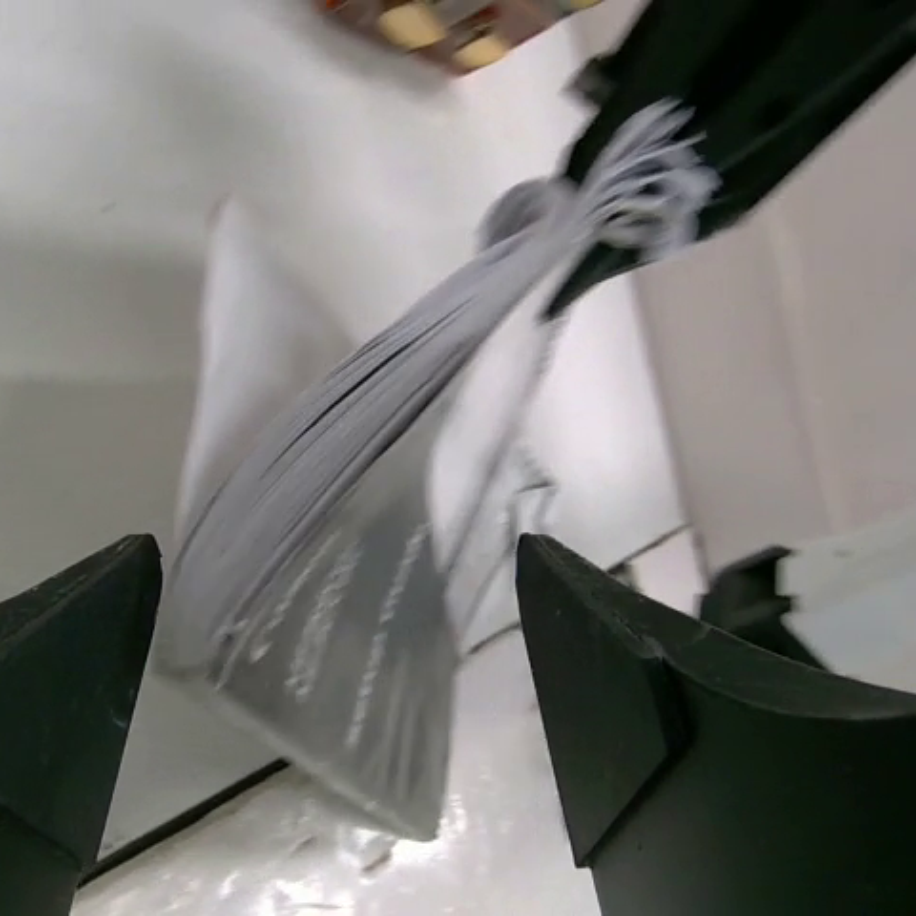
Prompt: how far from the yellow cap near (481, 52) are the gripper tips right now
Use cm. Leave out the unit.
Response: 44.9

